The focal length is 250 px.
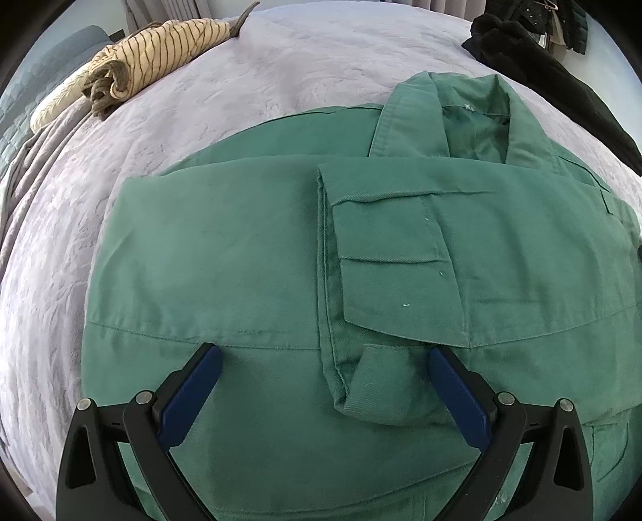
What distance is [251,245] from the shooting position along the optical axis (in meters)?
0.13

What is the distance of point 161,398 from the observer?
0.06m

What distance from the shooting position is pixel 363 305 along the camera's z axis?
0.357 ft

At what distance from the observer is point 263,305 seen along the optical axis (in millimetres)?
114

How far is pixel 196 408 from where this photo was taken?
0.07m

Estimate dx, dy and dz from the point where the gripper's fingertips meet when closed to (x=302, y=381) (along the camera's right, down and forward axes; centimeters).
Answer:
(-0.9, 1.5, -2.8)

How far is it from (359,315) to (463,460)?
9.9 cm

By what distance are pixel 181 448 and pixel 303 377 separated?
0.08m

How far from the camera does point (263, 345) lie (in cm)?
10.9

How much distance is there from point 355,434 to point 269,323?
2.59 inches

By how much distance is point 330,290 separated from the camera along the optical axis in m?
0.11

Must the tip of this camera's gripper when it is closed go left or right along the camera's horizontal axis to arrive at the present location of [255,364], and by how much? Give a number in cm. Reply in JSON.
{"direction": "left", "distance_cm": 3.1}

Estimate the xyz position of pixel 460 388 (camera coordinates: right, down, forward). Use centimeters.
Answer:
(5.0, 4.3, 7.2)

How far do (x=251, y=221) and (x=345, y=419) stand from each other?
0.11m

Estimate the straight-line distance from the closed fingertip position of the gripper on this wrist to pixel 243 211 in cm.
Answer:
8.2

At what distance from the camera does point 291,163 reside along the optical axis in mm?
139

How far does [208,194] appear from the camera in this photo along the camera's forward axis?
0.14 meters

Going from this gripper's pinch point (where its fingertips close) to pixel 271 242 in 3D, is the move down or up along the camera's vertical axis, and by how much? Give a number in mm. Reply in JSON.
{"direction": "up", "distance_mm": 49}

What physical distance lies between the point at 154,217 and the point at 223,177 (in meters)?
0.06

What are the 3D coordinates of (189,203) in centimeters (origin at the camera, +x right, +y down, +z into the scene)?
(-8.6, -4.3, 13.9)

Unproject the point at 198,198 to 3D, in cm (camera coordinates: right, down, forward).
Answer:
(-7.9, -4.6, 13.9)

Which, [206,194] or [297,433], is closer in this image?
[297,433]

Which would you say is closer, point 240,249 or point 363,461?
point 363,461
